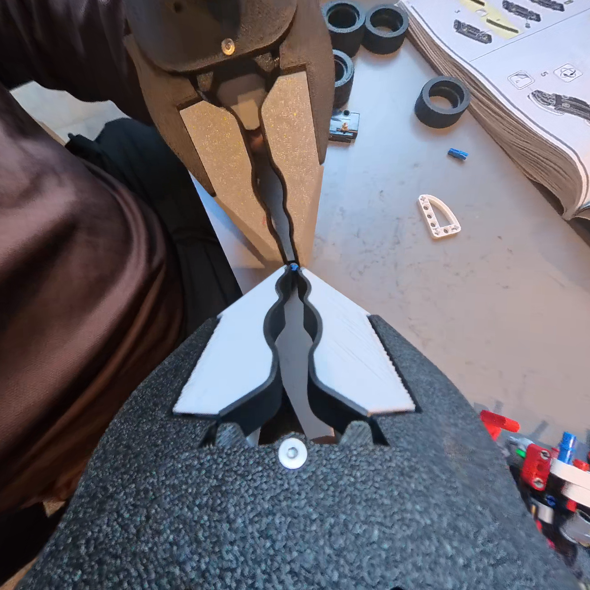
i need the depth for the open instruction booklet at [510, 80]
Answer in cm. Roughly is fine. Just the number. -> 21
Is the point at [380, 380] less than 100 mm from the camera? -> yes
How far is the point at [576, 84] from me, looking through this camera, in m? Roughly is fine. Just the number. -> 0.20
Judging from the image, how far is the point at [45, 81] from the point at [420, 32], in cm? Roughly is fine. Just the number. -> 37
